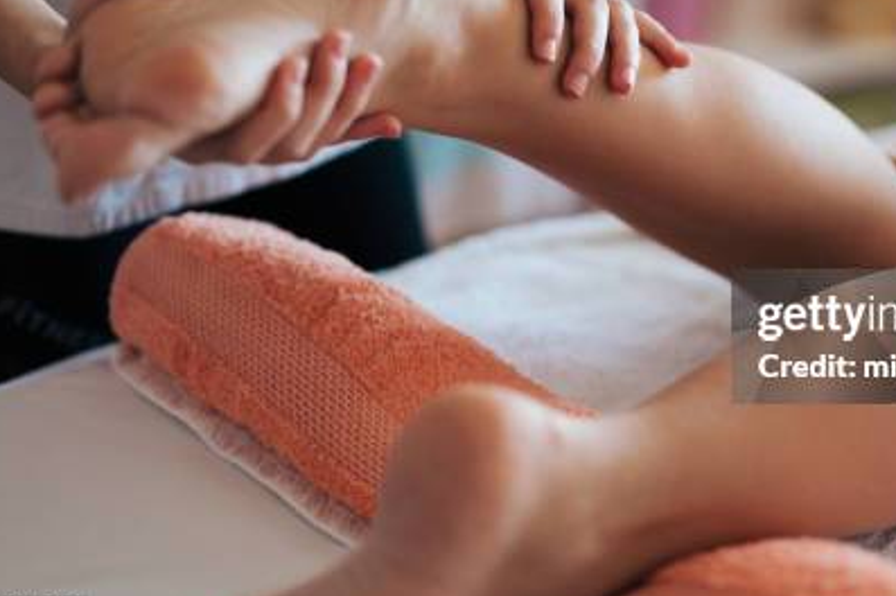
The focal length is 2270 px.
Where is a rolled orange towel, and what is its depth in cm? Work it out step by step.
Location: (287, 355)
Endpoints: (116, 278), (572, 405)
Size in pixels = √((572 - 116)² + (405 - 278)²) = 473 px
Actual size ≈ 25.0 cm
Depth = focal length · actual size / size in pixels = 2270 · 25.0 / 473 = 120.0 cm
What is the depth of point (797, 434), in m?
1.056
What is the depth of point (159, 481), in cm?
117.6
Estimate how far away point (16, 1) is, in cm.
113.0
